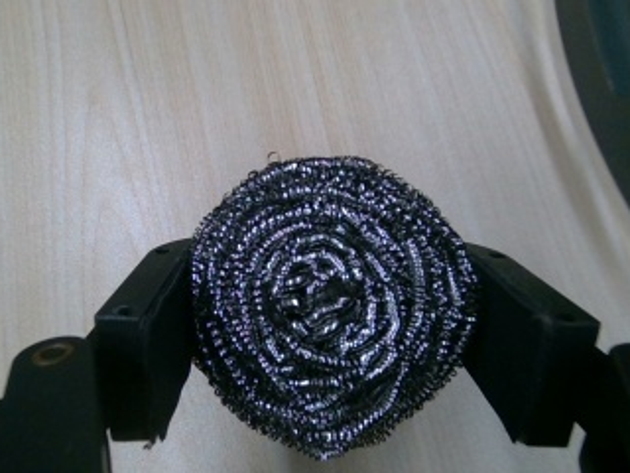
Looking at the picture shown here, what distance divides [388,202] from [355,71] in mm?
91

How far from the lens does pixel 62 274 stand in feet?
0.445

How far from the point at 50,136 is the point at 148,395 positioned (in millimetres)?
121

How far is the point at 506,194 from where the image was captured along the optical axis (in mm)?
146

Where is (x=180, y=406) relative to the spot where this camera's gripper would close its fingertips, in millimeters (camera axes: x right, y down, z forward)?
(-42, 47, 17)

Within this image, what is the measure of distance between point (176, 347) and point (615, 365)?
6.9 centimetres

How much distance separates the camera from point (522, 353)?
73 millimetres

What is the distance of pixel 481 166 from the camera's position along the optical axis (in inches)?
5.80

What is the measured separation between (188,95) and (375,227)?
0.103 meters

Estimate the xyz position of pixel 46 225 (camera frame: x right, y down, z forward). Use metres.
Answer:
(-0.092, -0.004, 0.139)

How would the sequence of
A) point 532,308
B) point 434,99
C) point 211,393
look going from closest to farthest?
point 532,308, point 211,393, point 434,99

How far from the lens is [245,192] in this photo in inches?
3.19

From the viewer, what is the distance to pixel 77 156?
0.144m

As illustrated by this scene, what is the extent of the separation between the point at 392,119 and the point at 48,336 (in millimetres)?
136

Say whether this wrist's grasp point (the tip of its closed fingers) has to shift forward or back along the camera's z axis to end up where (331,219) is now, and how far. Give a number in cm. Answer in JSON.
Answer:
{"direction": "back", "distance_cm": 3.6}

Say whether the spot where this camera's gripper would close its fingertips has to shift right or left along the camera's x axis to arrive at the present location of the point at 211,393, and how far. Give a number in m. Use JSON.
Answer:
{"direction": "left", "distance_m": 0.032}

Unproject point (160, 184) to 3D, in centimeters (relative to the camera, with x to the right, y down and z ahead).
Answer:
(-5.3, -1.8, 14.3)

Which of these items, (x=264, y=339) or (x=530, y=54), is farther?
(x=530, y=54)

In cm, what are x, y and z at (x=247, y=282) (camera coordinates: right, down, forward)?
(-1.2, 0.8, 7.6)

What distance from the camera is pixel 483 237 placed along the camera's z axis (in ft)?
0.469

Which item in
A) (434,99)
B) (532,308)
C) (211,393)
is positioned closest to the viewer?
(532,308)

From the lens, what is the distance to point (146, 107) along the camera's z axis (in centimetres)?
14.8

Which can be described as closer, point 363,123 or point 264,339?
point 264,339

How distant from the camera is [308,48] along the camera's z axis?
0.154 m

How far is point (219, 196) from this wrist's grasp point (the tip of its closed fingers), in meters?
0.048

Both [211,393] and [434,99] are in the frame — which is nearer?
[211,393]

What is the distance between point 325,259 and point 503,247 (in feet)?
0.292
